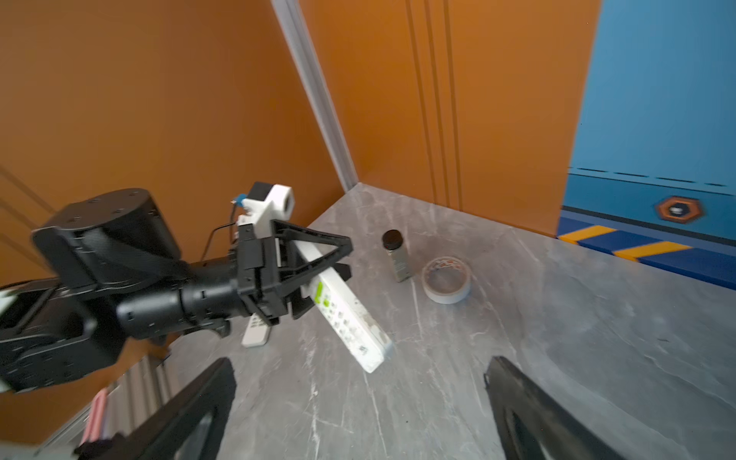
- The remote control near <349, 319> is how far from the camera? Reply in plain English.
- Seen from the camera, the remote control near <349, 319> lies at a depth of 237 mm.
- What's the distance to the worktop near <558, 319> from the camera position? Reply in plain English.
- The z-distance from the camera to the worktop near <558, 319> is 418 mm.
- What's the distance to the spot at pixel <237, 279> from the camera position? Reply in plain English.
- The estimated depth of the spot at pixel <237, 279> from the camera is 210 mm.
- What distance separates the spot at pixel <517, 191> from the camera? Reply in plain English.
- The spot at pixel <517, 191> lies at roughly 531 mm from the camera.
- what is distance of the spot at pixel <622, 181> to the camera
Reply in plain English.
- The camera sees the spot at pixel <622, 181> at a depth of 400 mm.
